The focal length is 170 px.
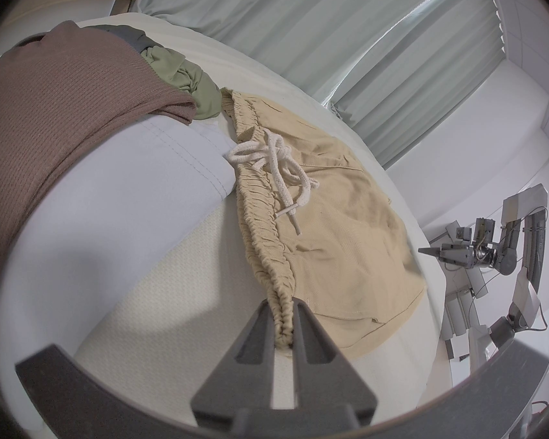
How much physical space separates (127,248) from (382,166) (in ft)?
7.740

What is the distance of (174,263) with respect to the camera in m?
0.086

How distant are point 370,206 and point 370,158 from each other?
0.870 metres

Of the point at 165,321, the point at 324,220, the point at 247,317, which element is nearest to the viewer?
the point at 165,321

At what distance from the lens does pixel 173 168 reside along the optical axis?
3.54 inches

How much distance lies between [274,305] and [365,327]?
0.124 meters

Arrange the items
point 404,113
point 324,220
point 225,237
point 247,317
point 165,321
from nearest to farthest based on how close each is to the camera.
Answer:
point 165,321 < point 247,317 < point 225,237 < point 324,220 < point 404,113

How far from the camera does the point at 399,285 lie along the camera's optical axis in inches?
8.82

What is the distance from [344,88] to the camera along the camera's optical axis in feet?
3.334

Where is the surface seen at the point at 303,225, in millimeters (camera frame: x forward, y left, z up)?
(149, -26, -6)

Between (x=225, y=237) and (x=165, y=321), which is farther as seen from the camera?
(x=225, y=237)

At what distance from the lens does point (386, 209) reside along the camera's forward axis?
25.7cm

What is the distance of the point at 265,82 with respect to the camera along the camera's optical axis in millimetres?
437

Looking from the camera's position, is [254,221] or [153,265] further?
[254,221]

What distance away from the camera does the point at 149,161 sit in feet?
0.260

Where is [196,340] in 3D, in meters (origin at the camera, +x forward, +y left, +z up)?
(0.071, 0.040, -0.062)

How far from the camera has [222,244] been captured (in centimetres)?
11.0

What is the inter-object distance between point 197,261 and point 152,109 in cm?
9.8

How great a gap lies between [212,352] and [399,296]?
0.869ft

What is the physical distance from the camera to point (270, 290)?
0.281ft

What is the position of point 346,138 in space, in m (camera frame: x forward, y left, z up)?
(0.696, -0.336, 0.381)

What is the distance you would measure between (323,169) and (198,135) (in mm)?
155

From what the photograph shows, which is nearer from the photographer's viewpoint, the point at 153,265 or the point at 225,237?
the point at 153,265
